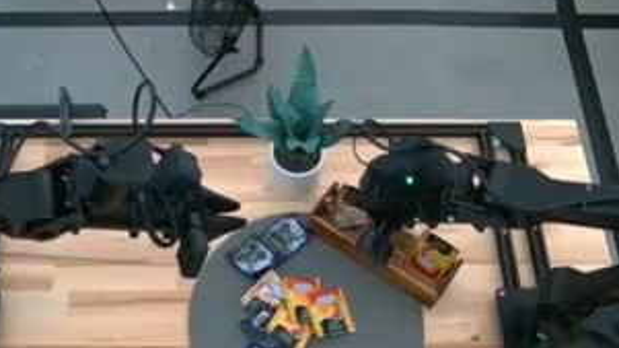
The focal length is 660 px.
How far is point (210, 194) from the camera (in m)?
0.837
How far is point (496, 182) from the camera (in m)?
0.770
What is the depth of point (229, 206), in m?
0.856
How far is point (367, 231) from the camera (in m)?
0.895
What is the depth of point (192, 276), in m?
0.768
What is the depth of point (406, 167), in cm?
79.0
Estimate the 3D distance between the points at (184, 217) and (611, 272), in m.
0.551
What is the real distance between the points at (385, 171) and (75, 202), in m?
0.410
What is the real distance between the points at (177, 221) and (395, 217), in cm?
31.4
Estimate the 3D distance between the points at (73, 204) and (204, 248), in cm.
15.2
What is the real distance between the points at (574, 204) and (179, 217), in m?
0.448
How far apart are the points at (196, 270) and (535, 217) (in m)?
0.399
